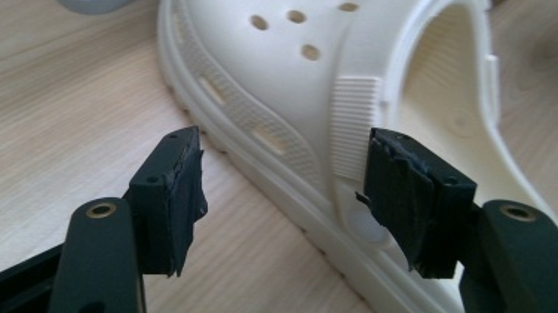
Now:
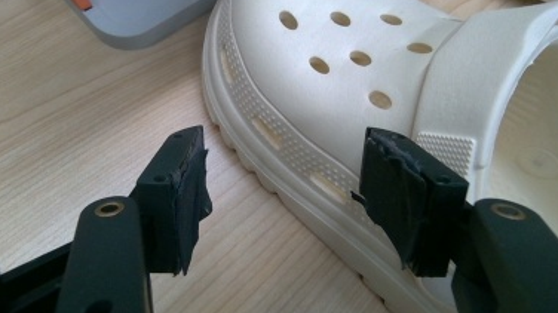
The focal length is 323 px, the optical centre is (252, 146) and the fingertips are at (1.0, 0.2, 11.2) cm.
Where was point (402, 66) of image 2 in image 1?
[332, 22]
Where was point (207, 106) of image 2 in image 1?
[161, 69]
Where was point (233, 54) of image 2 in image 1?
[182, 14]
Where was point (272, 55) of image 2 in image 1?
[216, 13]
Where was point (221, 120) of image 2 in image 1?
[174, 82]
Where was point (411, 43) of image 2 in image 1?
[342, 4]
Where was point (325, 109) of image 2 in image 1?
[263, 62]
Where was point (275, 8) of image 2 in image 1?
out of view
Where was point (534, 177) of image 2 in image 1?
[458, 136]
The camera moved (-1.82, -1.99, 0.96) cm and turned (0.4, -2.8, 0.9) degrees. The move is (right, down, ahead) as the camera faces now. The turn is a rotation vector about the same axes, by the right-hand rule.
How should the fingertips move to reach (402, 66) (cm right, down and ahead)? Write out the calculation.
Match in image 1: (332, 22)
Lens distortion: small
Corrected for the turn = (332, 22) rotated by (-0.4, 2.8, -0.9) degrees = (347, 22)
Disparity in x = 347 − 402 = -55 px
Pixels from centre = 347 − 252 = 95 px
Depth = (focal length × move right − pixels from centre × move ahead) ÷ disparity = (323 × (-1.82) − 95 × 0.96) ÷ (-55) = (-587.86 − 91.2) ÷ (-55) = -679.06 ÷ (-55) = 12.3 cm
Right of the camera = (x − centre x) × depth ÷ focal length = (402 − 252) × 12.3 ÷ 323 = 5.7 cm
Down from the camera = (y − centre y) × depth ÷ focal length = (66 − 146) × 12.3 ÷ 323 = -3.0 cm
Offset = (right, down, depth) − fingertips = (5.7, -3.0, 12.3) − (1.0, 0.2, 11.2) = (4.7, -3.2, 1.1) cm
Between the fingers? no
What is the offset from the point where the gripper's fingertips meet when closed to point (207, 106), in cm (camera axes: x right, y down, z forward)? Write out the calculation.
Match in image 1: (161, 69)
Lens distortion: small
Corrected for the turn = (161, 69) rotated by (-0.4, 2.8, -0.9) degrees = (177, 74)
Disparity in y = 74 − 106 = -32 px
Pixels from centre = 74 − 146 = -72 px
Depth = (focal length × move down − pixels from centre × move ahead) ÷ disparity = (323 × (-1.99) − (-72) × 0.96) ÷ (-32) = (-642.77 − (-69.12)) ÷ (-32) = -573.65 ÷ (-32) = 17.9 cm
Right of the camera = (x − centre x) × depth ÷ focal length = (207 − 252) × 17.9 ÷ 323 = -2.5 cm
Down from the camera = (y − centre y) × depth ÷ focal length = (106 − 146) × 17.9 ÷ 323 = -2.2 cm
Offset = (right, down, depth) − fingertips = (-2.5, -2.2, 17.9) − (1.0, 0.2, 11.2) = (-3.5, -2.4, 6.7) cm
Between the fingers? no
